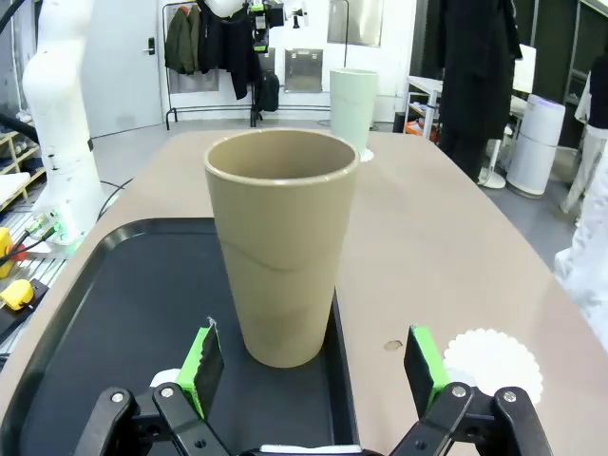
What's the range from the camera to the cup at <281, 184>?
15 centimetres.

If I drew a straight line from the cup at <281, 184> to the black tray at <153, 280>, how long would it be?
24 centimetres.

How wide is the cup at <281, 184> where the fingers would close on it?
7 centimetres.

